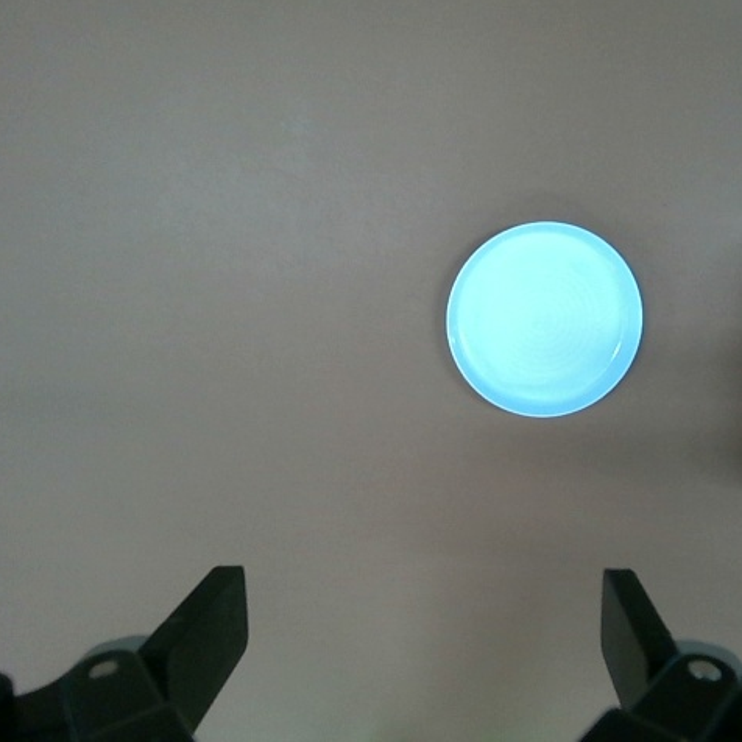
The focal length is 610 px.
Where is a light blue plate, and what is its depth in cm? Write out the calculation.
Position in the image: (544, 312)
Edges: (544, 222), (544, 416)
Span in pixels = 416 - 222 = 194 px
Physical span ≈ 18.7 cm
Depth = focal length · physical span / span in pixels = 610 · 18.7 / 194 = 58.8 cm
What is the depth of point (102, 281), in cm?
60.0
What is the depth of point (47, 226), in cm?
59.2
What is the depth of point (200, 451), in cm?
62.6
